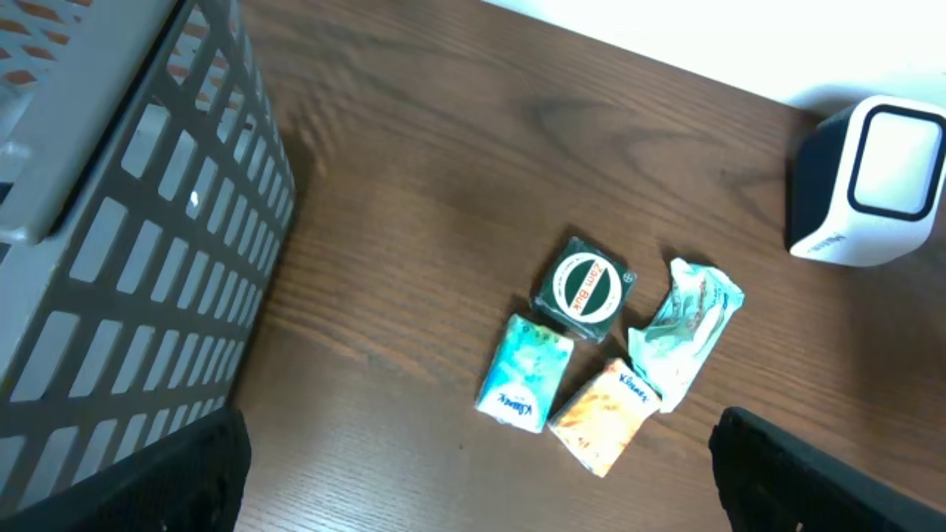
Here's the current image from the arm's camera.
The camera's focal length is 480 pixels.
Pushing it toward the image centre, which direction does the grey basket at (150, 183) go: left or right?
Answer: Right
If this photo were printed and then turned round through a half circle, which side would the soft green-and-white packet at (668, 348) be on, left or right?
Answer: Left
